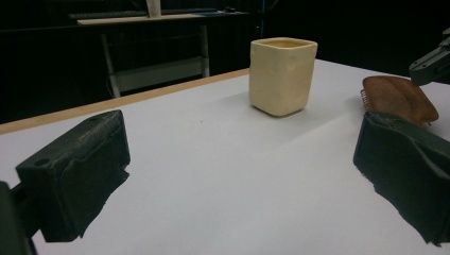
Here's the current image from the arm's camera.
**Can you estimate how wide the cup at pixel (281, 55) actually is (inches)? No need to be exact.**
4 inches or so.

